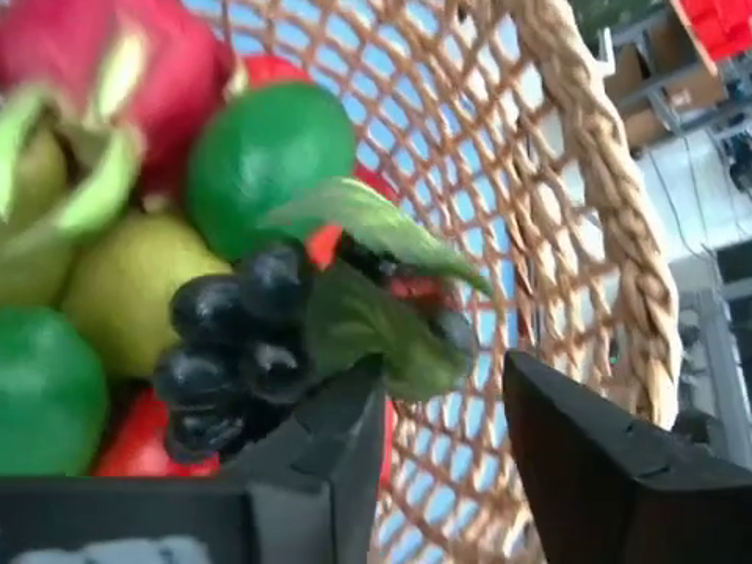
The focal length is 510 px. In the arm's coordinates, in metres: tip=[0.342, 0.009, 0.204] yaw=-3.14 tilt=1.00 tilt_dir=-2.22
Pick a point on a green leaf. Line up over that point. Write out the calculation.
Green leaf: pixel (367, 320)
Spot straight below the gripper: (442, 370)
Offset right in the picture: about -0.015 m
Offset up in the picture: about 0.010 m
Picture right, in the arm's axes = (cos(yaw), sin(yaw)) = (cos(-3.14), sin(-3.14)) = (-1.000, -0.002)
Picture up, in the arm's axes = (-sin(yaw), cos(yaw)) = (0.002, -1.000)
Move = offset right * picture right + offset up * picture up = -0.015 * (-1.000, -0.002) + 0.010 * (0.002, -1.000) = (0.015, -0.010) m
Target = tip + move = (0.342, 0.009) + (0.015, -0.010) = (0.357, -0.001) m
Distance to move = sqrt(0.015^2 + (-0.010)^2) = 0.018 m
Lined up already (within 0.02 m)? 0.018 < 0.02, so yes
